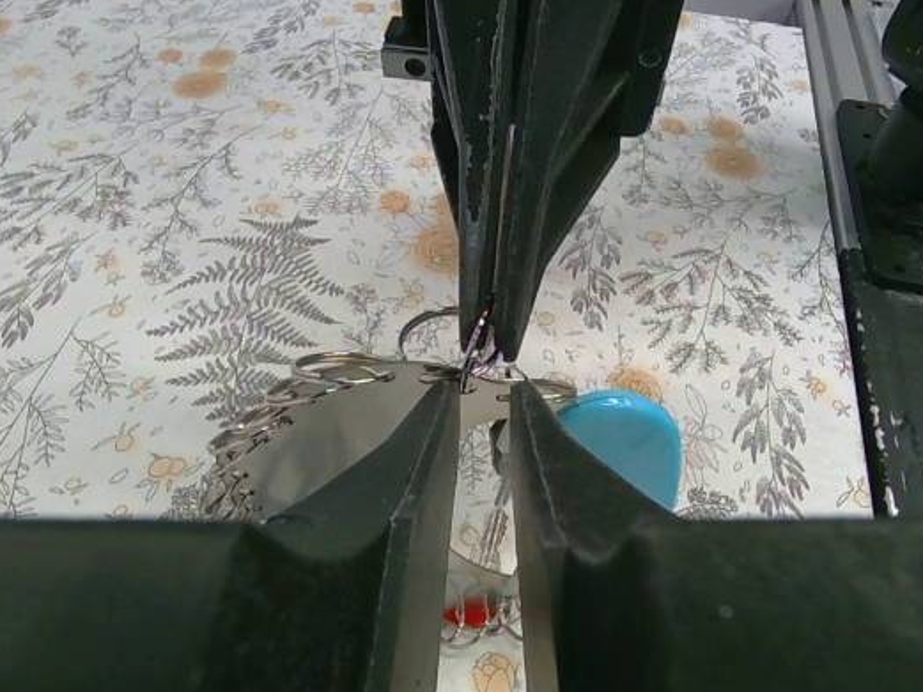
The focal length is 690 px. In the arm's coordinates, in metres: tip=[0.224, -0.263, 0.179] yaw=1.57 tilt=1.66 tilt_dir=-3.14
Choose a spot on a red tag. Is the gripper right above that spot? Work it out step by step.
Red tag: at (473, 606)
Where the gripper would land: (473, 652)
Gap right in the image ≈ -0.001 m
Gap up in the image ≈ 0.017 m
Image right, in the arm's axes = (cos(yaw), sin(yaw)) = (cos(1.57), sin(1.57)) = (0.001, 1.000)
Image up, in the arm's axes = (-sin(yaw), cos(yaw)) = (-1.000, 0.001)
Move = gap right * image right + gap up * image up = -0.001 * (0.001, 1.000) + 0.017 * (-1.000, 0.001) = (-0.017, -0.001) m
Target = tip + move = (0.224, -0.263) + (-0.017, -0.001) = (0.207, -0.264) m
Length of the move = sqrt((-0.017)^2 + (-0.001)^2) = 0.017 m
Lined up (within 0.02 m)? 0.017 < 0.02, so yes
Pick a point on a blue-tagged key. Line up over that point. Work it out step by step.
Blue-tagged key: at (622, 436)
Where the gripper would land: (473, 652)
Gap right in the image ≈ 0.035 m
Gap up in the image ≈ 0.004 m
Image right, in the arm's axes = (cos(yaw), sin(yaw)) = (cos(1.57), sin(1.57)) = (0.001, 1.000)
Image up, in the arm's axes = (-sin(yaw), cos(yaw)) = (-1.000, 0.001)
Move = gap right * image right + gap up * image up = 0.035 * (0.001, 1.000) + 0.004 * (-1.000, 0.001) = (-0.004, 0.035) m
Target = tip + move = (0.224, -0.263) + (-0.004, 0.035) = (0.220, -0.228) m
Length of the move = sqrt((-0.004)^2 + 0.035^2) = 0.035 m
Lined up already (within 0.02 m)? 0.035 >= 0.02, so no
